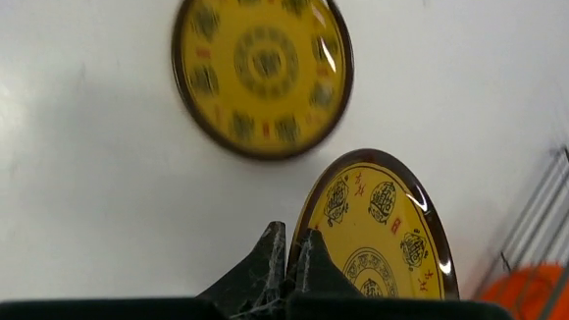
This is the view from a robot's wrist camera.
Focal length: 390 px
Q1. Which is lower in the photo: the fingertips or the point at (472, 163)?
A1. the fingertips

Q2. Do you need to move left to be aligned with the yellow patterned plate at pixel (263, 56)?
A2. yep

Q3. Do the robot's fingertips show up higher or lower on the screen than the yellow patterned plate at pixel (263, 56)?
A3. lower

